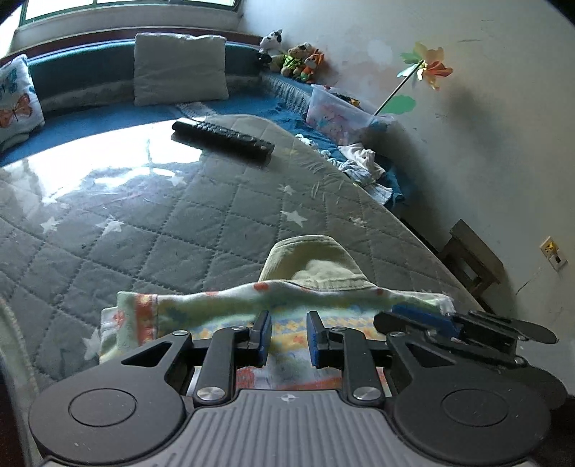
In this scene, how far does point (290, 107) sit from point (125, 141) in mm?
1483

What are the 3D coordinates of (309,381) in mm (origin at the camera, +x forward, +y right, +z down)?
(161, 13, 85)

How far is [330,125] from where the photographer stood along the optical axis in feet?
4.379

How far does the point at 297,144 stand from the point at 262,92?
157.5 cm

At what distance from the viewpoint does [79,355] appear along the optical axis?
0.438ft

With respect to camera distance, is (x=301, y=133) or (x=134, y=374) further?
(x=301, y=133)

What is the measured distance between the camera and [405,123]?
1271mm

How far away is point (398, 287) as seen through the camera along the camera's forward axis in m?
0.280

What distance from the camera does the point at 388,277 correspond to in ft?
0.934

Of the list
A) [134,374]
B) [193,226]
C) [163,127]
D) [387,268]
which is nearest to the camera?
[134,374]

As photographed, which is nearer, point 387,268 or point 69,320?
point 69,320

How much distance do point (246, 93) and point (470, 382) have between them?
200.5 cm

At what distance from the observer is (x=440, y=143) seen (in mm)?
1170

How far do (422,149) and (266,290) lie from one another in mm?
1423

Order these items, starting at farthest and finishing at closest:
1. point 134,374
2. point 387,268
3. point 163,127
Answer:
point 163,127 → point 387,268 → point 134,374

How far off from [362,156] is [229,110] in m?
0.794

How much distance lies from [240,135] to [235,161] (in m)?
0.054

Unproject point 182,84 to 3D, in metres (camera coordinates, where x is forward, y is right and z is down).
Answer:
(1.270, -0.646, -1.001)

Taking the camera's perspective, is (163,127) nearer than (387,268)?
No

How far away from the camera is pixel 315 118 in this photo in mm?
1382

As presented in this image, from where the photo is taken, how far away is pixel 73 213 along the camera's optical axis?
209 millimetres

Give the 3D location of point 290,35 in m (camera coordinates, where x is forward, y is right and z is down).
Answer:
(1.551, 0.000, -1.666)

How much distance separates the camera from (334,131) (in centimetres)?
133.2
